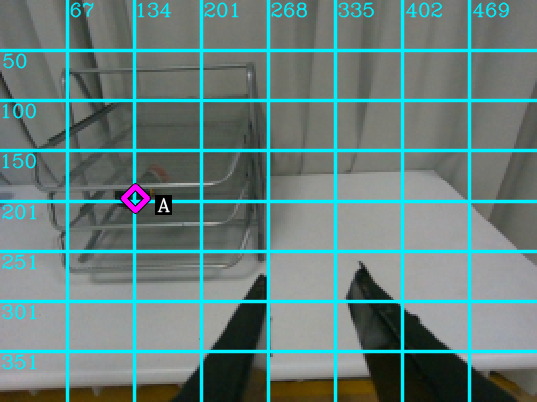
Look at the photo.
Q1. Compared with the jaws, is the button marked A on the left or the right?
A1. left

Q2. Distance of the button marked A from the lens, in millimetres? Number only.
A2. 468

